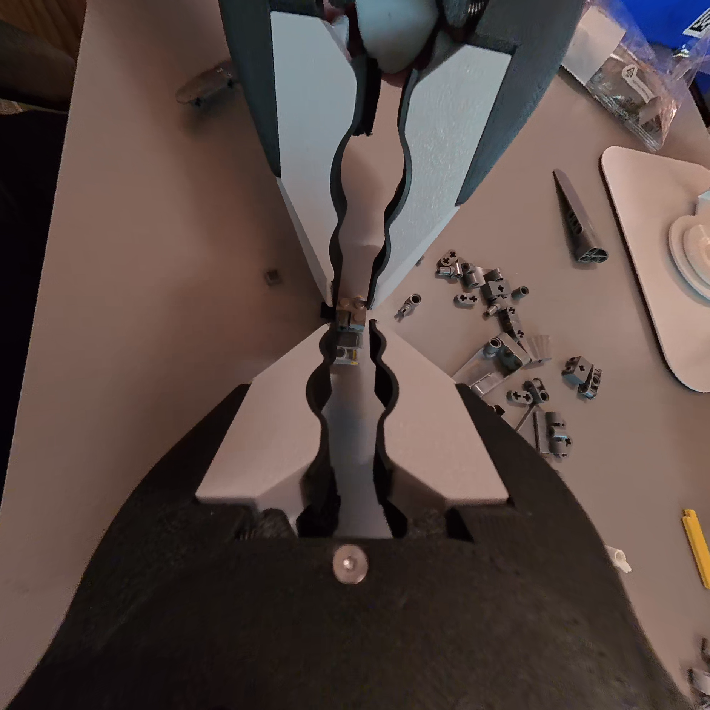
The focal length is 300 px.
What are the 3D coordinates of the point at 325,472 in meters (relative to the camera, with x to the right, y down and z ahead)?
(-0.007, 0.029, 0.074)

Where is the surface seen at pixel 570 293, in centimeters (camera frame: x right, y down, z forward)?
(15.8, -4.5, 22.4)

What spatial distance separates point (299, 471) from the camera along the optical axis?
6.8 centimetres

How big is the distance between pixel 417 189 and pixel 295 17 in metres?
0.056

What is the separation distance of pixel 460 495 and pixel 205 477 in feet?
0.181

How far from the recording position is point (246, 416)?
0.082 m

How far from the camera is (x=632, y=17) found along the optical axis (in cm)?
32.3

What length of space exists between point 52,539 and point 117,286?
10.7 centimetres

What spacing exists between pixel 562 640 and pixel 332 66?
13.5 cm

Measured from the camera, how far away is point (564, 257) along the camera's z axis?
0.232 meters

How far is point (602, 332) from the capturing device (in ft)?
0.729

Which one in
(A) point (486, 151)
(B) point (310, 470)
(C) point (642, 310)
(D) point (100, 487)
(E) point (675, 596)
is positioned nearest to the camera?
(B) point (310, 470)

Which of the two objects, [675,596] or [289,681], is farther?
[675,596]

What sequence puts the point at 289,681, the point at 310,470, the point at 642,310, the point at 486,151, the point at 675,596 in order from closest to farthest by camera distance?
the point at 289,681 → the point at 310,470 → the point at 486,151 → the point at 675,596 → the point at 642,310

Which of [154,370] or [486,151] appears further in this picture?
[154,370]

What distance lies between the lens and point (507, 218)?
0.742 feet

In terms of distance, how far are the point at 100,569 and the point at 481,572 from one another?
6.4 centimetres

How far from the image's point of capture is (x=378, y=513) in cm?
15.0

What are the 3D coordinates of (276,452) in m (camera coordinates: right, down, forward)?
(-0.019, 0.023, 0.072)

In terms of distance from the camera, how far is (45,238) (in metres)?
0.193

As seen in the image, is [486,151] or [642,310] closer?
[486,151]

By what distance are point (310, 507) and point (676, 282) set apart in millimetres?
337

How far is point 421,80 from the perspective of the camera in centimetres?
8.8
